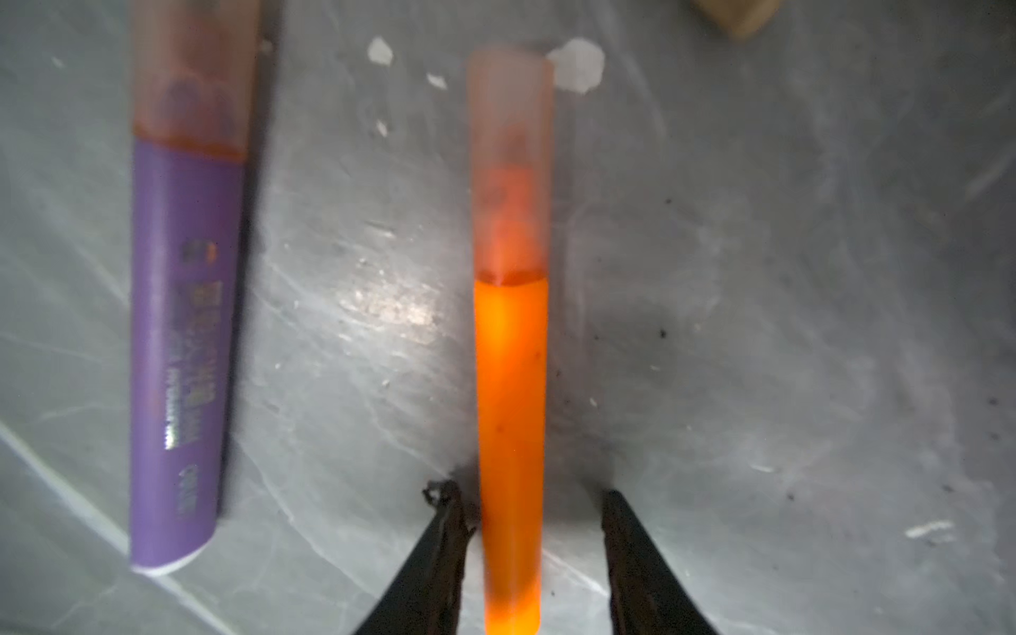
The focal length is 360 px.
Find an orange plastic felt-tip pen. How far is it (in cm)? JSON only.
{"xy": [506, 311], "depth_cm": 7.1}
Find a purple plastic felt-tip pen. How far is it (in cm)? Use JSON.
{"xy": [196, 38], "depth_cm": 5.8}
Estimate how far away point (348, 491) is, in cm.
9.6
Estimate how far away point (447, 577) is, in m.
0.076
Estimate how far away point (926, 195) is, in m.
0.074
